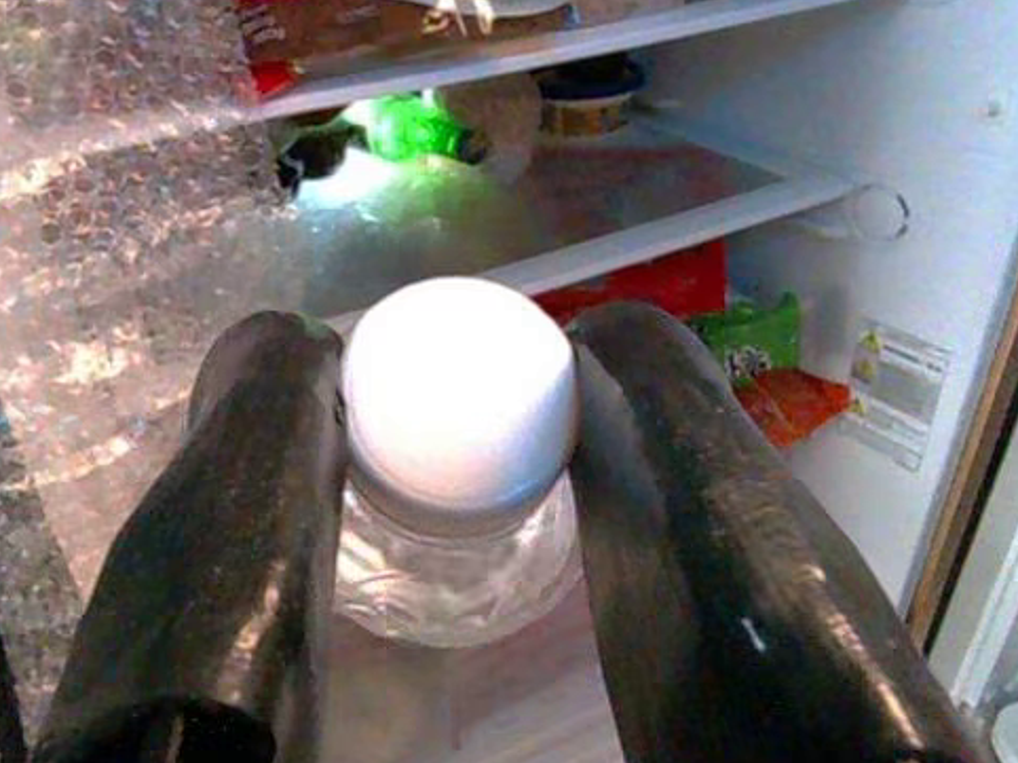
[request] Planning a pinch grasp on the white cap at column 459, row 368: how wide is it?
[reply] ~2.3 centimetres
